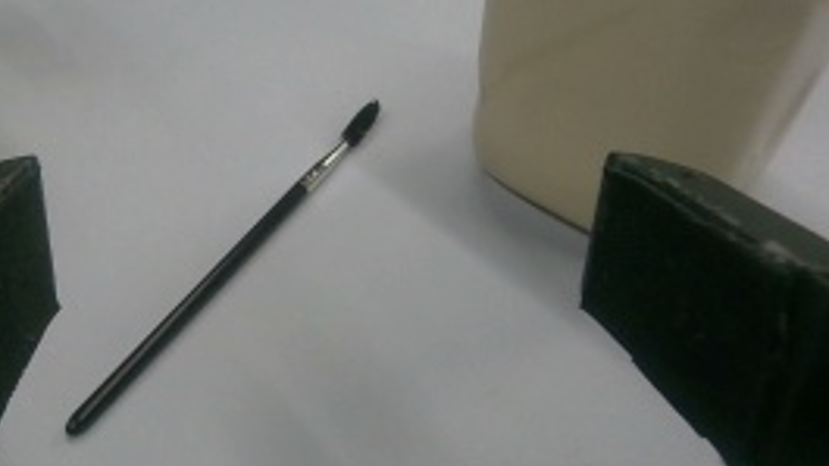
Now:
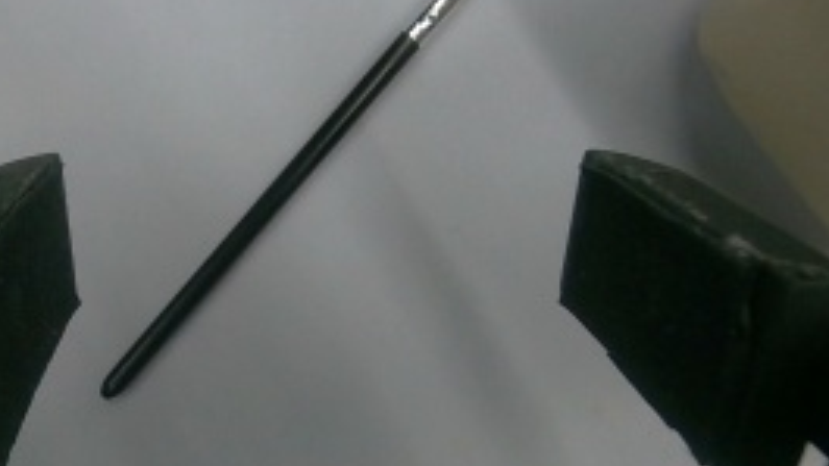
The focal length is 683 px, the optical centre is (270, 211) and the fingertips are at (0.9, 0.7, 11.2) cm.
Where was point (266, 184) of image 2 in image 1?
[205, 272]
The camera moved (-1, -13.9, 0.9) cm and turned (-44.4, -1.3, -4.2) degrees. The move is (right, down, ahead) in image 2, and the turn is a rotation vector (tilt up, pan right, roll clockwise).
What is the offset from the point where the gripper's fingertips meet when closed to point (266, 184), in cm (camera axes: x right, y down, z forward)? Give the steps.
Match in image 1: (205, 272)
Lens distortion: small
With the camera's turn undone = (205, 272) rotated by (44.4, 1.3, 4.2) degrees = (224, -354)
Parallax in y = -354 - 184 = -538 px
Pixels from centre = -354 - 211 = -565 px
Depth = (focal length * move down - pixels from centre * move ahead) / parallax = (683 * (-13.9) - (-565) * 0.9) / (-538) = (-9493.7 - (-508.5)) / (-538) = -8985.2 / (-538) = 16.7 cm
Right of the camera = (x - centre x) * depth / focal length = (266 - 270) * 16.7 / 683 = -0.1 cm
Down from the camera = (y - centre y) * depth / focal length = (184 - 211) * 16.7 / 683 = -0.7 cm
From the fingertips = (right, down, depth) - fingertips = (-0.1, -0.7, 16.7) - (0.9, 0.7, 11.2) = (-1.0, -1.4, 5.5) cm
Would the fingertips close on that exact spot? no
